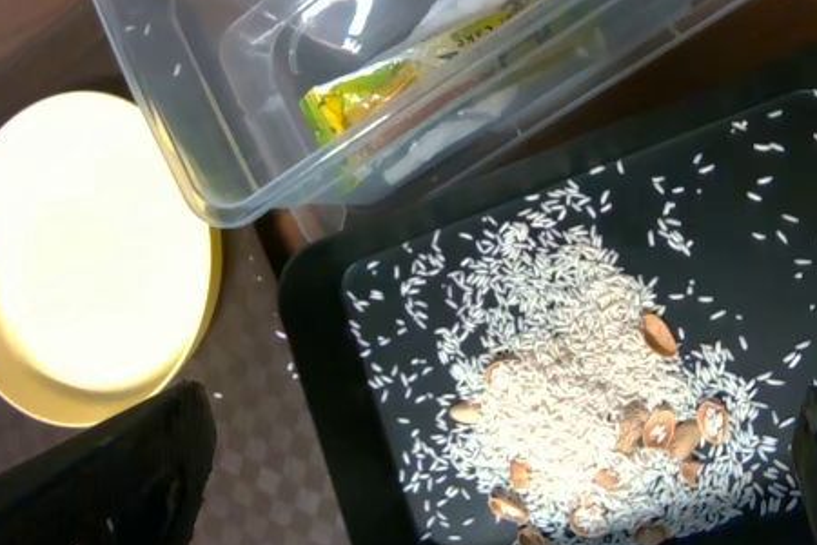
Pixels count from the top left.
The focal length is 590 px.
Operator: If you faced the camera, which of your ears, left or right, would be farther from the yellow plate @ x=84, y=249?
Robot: Left
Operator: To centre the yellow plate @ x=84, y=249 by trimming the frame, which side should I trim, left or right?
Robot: Right
